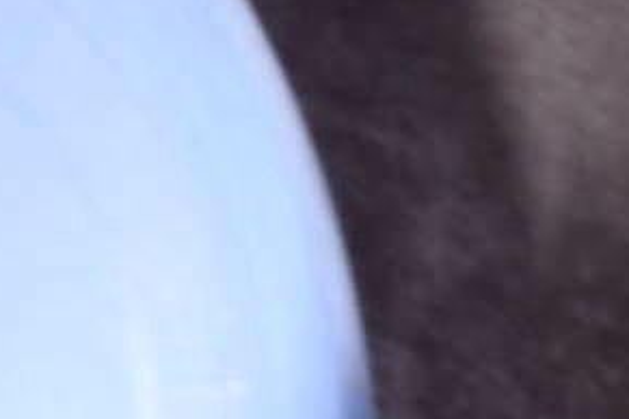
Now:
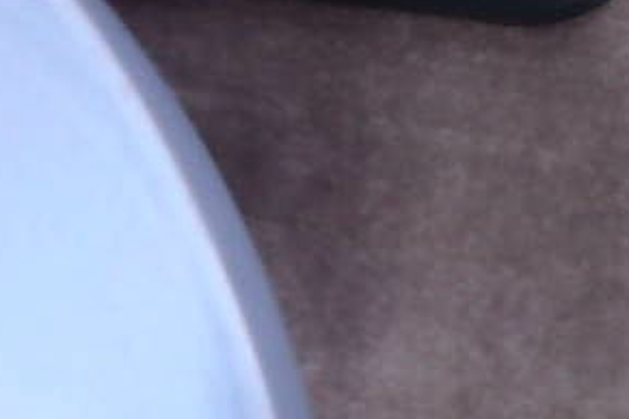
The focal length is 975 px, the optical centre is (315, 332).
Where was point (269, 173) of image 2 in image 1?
[396, 267]
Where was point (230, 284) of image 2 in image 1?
moved
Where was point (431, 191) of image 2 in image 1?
out of view
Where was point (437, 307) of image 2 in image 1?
out of view
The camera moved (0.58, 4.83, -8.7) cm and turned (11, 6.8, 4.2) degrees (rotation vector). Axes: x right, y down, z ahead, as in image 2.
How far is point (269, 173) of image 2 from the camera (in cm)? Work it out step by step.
Same point in image 1: (396, 267)
Lens distortion: small
Corrected for the turn = (396, 267) rotated by (-11, -6.8, -4.2) degrees = (282, 453)
Disparity in y = 453 - 173 = 280 px
Pixels from centre = 453 - 332 = 121 px
Depth = (focal length × move down - pixels from centre × move ahead) / disparity = (975 × 4.83 - 121 × (-8.7)) / 280 = (4709.25 - (-1052.7)) / 280 = 5761.95 / 280 = 20.6 cm
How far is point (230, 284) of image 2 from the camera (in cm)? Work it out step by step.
Same point in image 1: it moved, so can't triangulate
Depth by eye ≈ 9.3 cm
